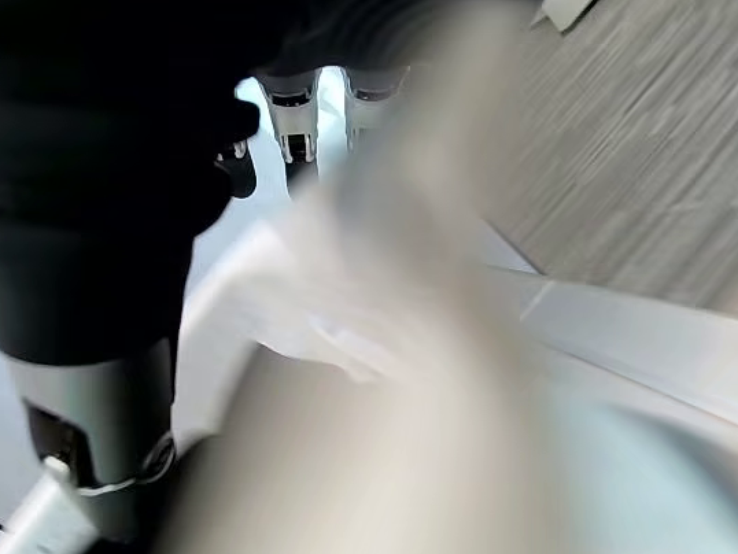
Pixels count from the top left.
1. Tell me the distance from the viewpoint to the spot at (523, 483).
149 mm
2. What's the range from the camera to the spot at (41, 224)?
44 mm
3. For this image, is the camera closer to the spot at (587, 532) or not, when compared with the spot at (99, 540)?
No
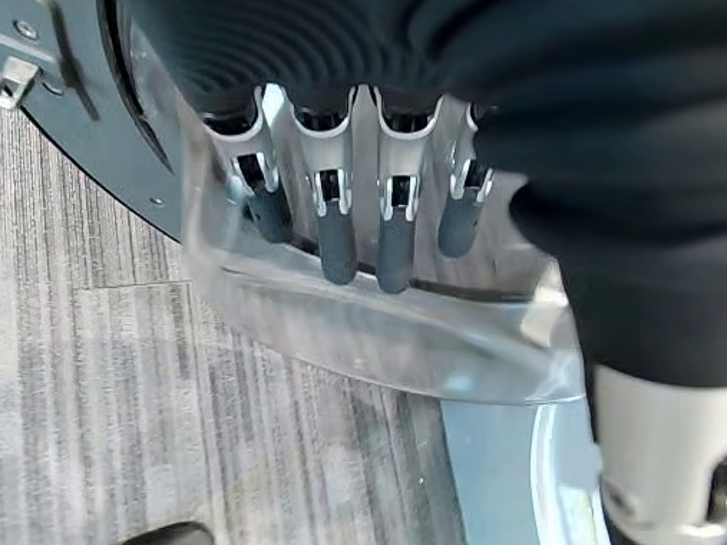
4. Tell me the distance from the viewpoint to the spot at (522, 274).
190 mm
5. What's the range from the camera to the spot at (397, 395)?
630 mm
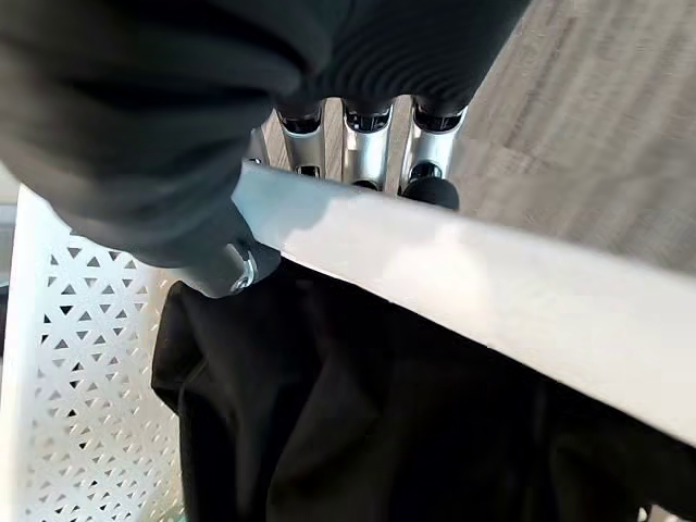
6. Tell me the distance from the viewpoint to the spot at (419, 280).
82 mm
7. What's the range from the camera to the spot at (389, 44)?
65 mm
